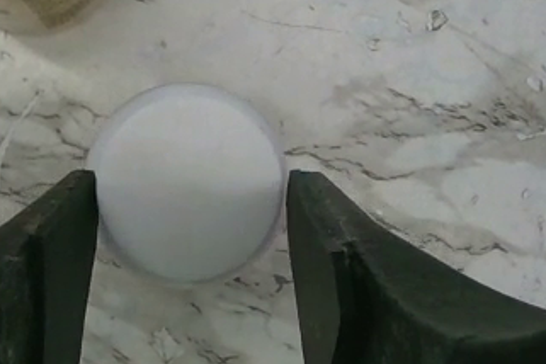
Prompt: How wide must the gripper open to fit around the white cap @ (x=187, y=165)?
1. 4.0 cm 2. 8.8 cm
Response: 1.

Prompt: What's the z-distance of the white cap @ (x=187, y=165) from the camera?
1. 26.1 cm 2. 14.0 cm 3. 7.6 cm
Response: 2.

